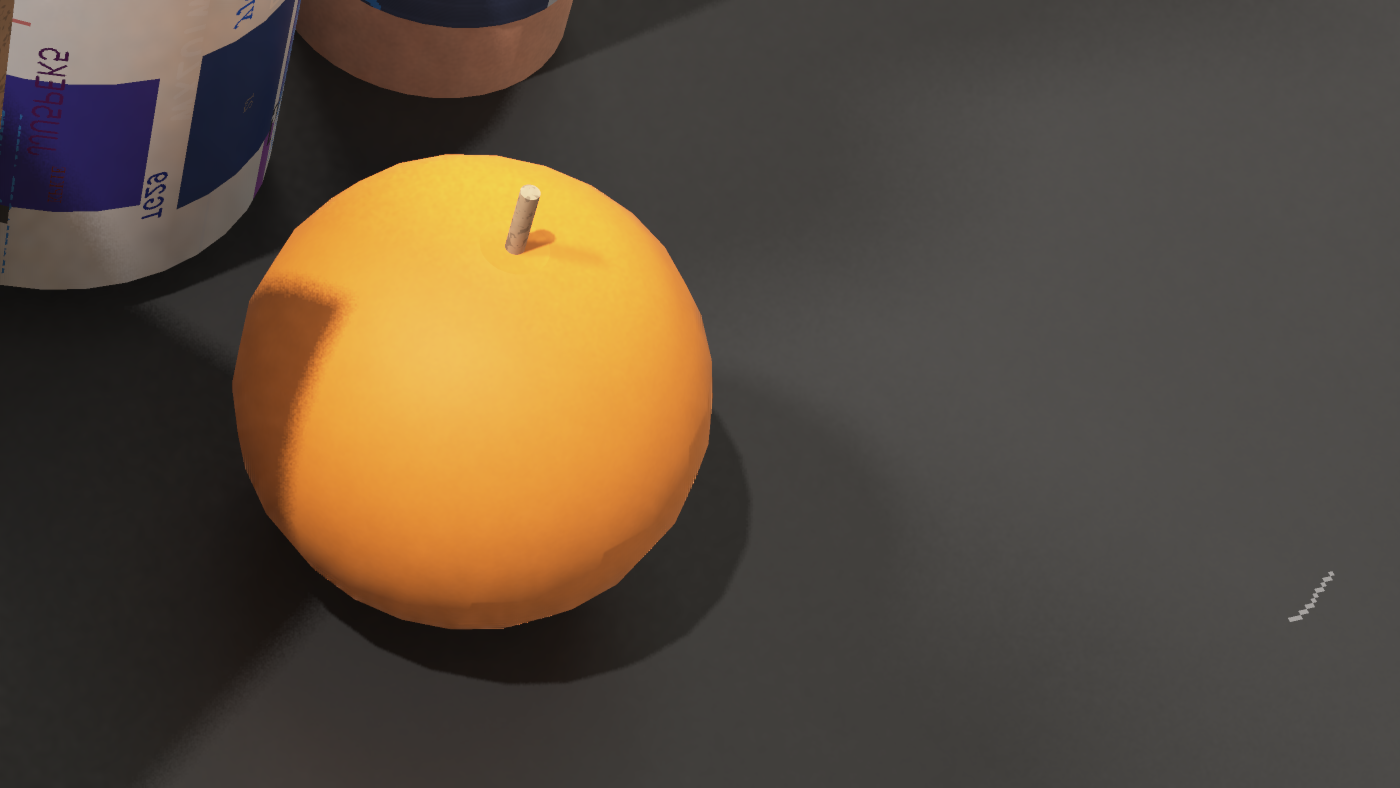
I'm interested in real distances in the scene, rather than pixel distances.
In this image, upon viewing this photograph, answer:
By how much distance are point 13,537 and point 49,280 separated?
0.126ft

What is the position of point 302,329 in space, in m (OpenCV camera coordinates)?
(-0.049, -0.008, 0.433)

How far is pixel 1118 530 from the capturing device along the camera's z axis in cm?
50.3

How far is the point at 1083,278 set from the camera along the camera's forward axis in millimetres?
533

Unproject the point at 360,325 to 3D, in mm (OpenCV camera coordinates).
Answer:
(-41, -8, 428)

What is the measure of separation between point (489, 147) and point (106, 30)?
0.301 ft

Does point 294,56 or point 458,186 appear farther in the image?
point 294,56

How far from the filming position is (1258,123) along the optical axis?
1.850ft

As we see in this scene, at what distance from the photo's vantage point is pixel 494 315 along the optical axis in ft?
1.403

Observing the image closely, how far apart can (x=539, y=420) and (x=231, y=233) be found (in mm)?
91

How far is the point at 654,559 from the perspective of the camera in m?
0.481

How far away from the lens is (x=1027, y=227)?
1.763 ft

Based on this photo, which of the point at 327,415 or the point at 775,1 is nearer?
the point at 327,415

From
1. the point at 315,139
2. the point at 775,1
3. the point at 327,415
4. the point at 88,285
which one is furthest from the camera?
the point at 775,1

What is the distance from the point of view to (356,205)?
17.38 inches

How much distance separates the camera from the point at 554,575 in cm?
43.8

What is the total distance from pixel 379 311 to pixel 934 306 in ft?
0.392

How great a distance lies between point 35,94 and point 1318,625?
19.3cm

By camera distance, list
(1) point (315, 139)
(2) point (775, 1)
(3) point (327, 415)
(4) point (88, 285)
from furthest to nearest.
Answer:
(2) point (775, 1) > (1) point (315, 139) > (4) point (88, 285) > (3) point (327, 415)

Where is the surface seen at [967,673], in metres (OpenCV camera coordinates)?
(0.036, 0.038, 0.481)

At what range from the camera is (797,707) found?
18.53 inches

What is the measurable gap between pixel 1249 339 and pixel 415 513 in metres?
0.159
